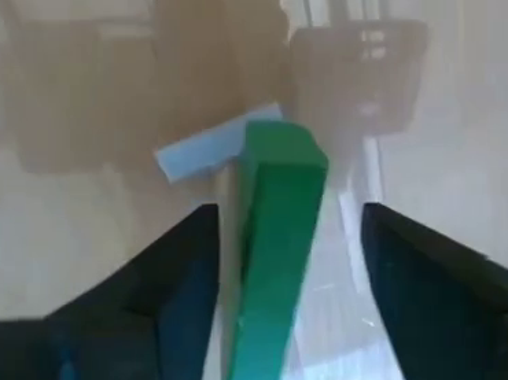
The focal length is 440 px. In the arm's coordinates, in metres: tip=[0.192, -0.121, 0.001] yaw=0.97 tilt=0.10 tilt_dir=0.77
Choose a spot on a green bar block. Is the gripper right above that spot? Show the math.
Green bar block: at (273, 232)
Spot straight below the gripper: (285, 228)
Offset right in the picture ≈ -0.008 m
Offset up in the picture ≈ 0.013 m
Picture right, in the arm's axes = (cos(yaw), sin(yaw)) = (cos(0.97), sin(0.97)) = (0.565, 0.825)
Picture up, in the arm's axes = (-sin(yaw), cos(yaw)) = (-0.825, 0.565)
Move = offset right × picture right + offset up × picture up = -0.008 × (0.565, 0.825) + 0.013 × (-0.825, 0.565) = (-0.015, 0.001) m
Target = tip + move = (0.192, -0.121) + (-0.015, 0.001) = (0.177, -0.120) m
Distance to move = √((-0.015)² + 0.001²) = 0.015 m
Lined up (within 0.02 m)? 0.015 < 0.02, so yes
